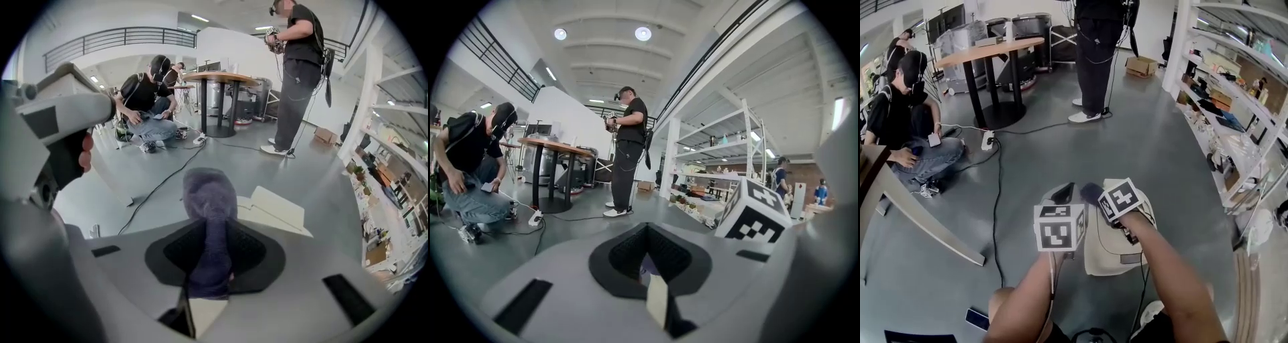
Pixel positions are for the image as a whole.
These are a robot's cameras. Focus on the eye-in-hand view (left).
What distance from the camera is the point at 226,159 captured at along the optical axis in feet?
3.090

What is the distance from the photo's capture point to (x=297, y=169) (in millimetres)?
866

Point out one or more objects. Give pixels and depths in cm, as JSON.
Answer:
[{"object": "purple cloth", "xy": [209, 194], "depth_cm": 11.2}]

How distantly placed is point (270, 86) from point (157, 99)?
93.91 inches

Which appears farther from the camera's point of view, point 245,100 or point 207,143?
point 245,100

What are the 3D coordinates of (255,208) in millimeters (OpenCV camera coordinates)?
(65, 63, 145)

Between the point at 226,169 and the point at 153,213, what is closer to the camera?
the point at 153,213

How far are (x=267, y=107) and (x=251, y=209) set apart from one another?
8.372 feet

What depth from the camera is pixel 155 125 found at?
0.857 meters

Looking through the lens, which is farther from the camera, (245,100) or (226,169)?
(245,100)

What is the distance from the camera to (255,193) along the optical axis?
0.551ft

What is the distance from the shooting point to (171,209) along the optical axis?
0.538 m

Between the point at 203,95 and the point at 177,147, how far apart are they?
75.5cm

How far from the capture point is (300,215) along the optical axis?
132 millimetres

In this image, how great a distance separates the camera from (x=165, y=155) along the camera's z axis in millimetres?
962

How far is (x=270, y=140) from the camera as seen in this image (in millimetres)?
1308

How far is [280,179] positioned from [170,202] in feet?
2.805

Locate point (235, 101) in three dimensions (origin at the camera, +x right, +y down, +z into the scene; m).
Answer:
(0.268, -0.838, 1.125)
